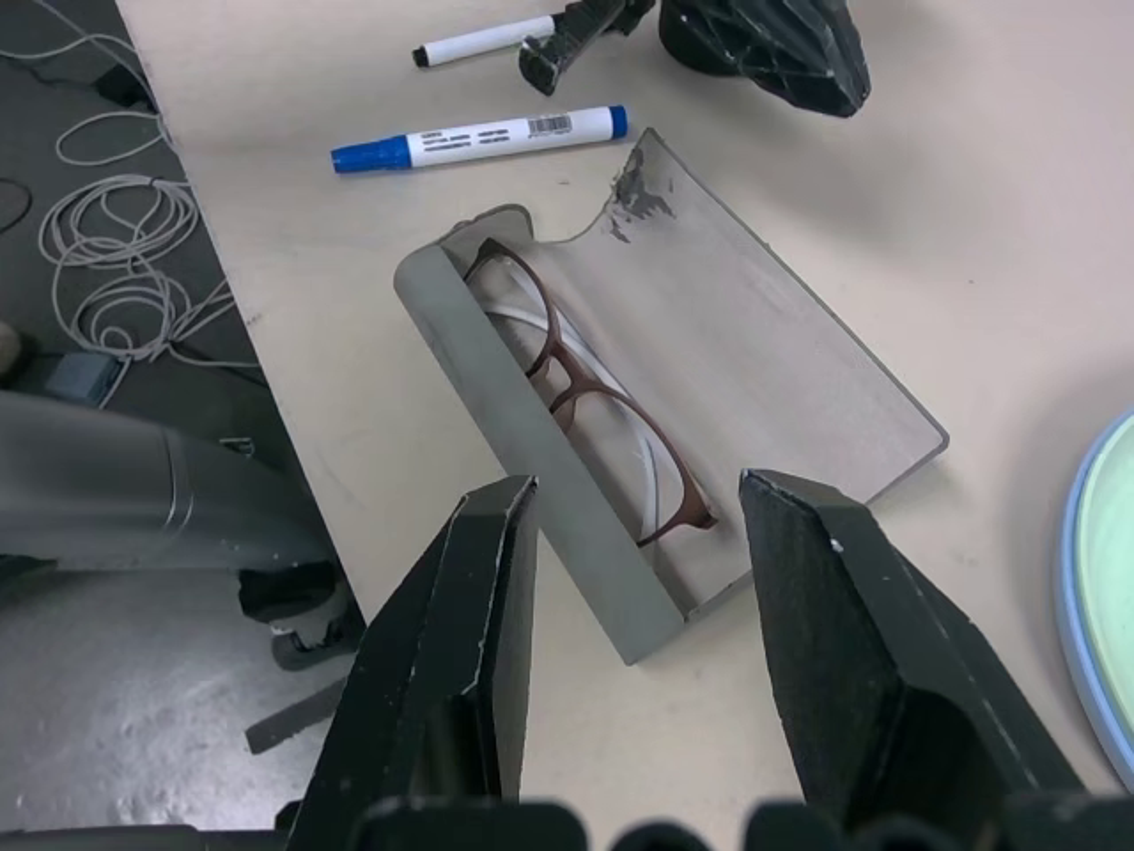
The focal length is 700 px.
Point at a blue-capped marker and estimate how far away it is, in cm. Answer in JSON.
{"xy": [477, 137], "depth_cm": 27.9}
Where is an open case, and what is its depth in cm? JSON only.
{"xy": [709, 390], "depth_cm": 23.7}
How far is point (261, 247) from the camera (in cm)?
26.4
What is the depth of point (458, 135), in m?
0.279
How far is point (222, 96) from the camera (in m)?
0.301
